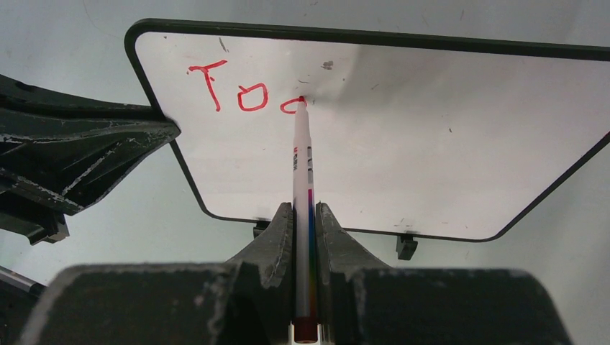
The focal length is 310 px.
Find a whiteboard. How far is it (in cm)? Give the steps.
Position in the image: (452, 129)
Edges: (164, 113), (585, 154)
Span in pixels = sqrt((585 - 164)^2 + (154 - 113)^2) = 423 px
Real span: about 28.9 cm
Depth = focal length * real span / span in pixels = 310 * 28.9 / 423 = 21.2 cm
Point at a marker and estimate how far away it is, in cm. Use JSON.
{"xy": [303, 210], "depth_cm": 13.1}
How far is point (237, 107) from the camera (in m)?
0.203
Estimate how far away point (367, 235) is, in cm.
33.8
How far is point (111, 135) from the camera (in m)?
0.193
